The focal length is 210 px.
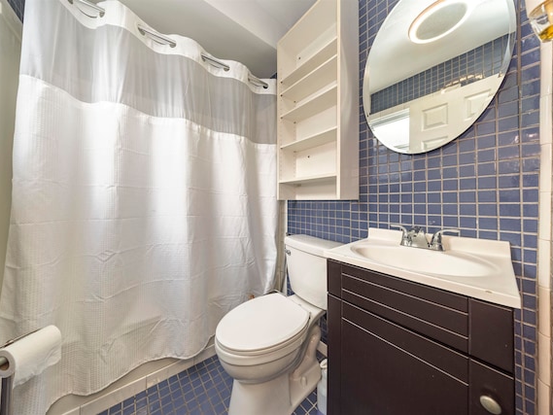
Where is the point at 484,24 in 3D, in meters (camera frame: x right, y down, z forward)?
(0.83, -0.73, 0.86)

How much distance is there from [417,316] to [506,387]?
0.20m

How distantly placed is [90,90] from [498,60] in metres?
1.77

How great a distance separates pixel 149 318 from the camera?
115 centimetres

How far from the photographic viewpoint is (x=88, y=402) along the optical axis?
3.27 feet

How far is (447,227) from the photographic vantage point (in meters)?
0.93

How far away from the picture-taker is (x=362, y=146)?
4.04ft

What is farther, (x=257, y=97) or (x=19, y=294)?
(x=257, y=97)

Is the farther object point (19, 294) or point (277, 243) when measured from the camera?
point (277, 243)

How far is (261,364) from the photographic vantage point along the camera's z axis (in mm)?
878

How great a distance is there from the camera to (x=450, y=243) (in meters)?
0.91

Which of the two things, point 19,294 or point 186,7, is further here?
point 186,7

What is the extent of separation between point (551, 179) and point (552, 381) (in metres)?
0.66

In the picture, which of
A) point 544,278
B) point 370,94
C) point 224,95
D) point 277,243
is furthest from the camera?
point 277,243

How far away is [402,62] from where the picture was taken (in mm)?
1069

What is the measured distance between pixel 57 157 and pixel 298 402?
1655mm

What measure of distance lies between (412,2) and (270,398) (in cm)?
203

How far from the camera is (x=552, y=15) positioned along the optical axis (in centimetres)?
43

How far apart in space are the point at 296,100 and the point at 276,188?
2.23 ft

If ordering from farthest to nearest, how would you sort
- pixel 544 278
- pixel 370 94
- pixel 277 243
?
pixel 277 243
pixel 370 94
pixel 544 278

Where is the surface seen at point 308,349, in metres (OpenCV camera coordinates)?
(0.18, 0.82, 1.21)

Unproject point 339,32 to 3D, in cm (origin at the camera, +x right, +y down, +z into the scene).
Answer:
(32, -91, 110)

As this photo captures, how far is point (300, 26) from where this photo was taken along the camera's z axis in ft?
4.38
